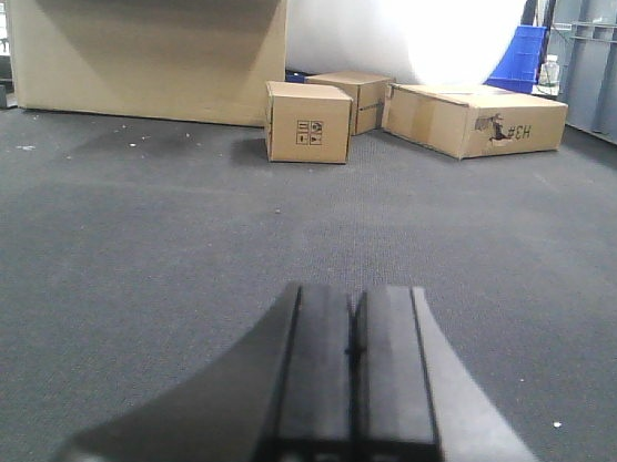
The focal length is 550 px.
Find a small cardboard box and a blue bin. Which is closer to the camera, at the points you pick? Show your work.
Small cardboard box: at (464, 122), depth ≈ 87.9 cm
Blue bin: at (514, 74), depth ≈ 155.9 cm
Depths: 87.9 < 155.9
Answer: small cardboard box
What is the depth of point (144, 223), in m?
0.54
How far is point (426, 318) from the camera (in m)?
0.10
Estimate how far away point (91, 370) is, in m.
0.33
